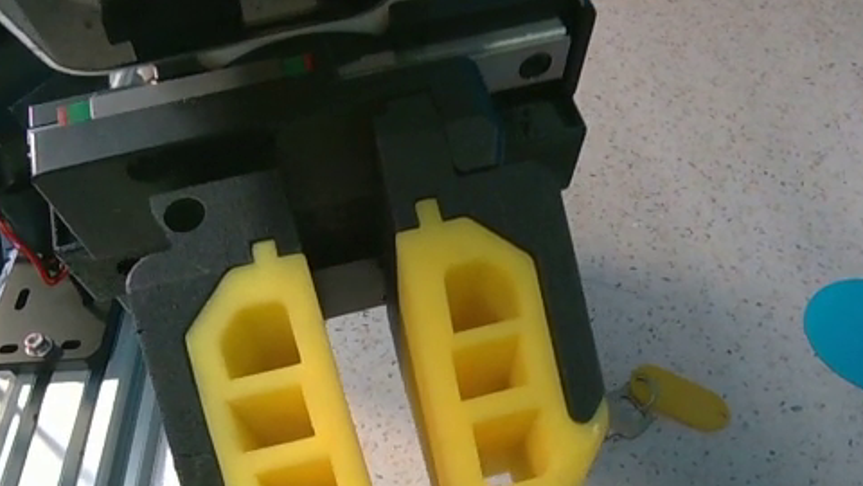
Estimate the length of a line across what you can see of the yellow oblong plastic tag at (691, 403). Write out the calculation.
Actual span ≈ 4.9 cm
Endpoints: (629, 380), (728, 417)
Apparent span = √((728 − 629)² + (417 − 380)²) = 106 px
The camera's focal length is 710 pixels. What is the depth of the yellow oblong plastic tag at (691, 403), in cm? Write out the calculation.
Distance = focal length × actual span ÷ apparent span = 710 × 4.9 ÷ 106 = 32.8 cm
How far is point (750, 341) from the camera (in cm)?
36.4
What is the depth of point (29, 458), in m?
0.350
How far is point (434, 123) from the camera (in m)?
0.111
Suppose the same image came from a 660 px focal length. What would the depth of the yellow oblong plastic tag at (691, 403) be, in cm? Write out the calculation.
Distance = focal length × actual span ÷ apparent span = 660 × 4.9 ÷ 106 = 30.5 cm
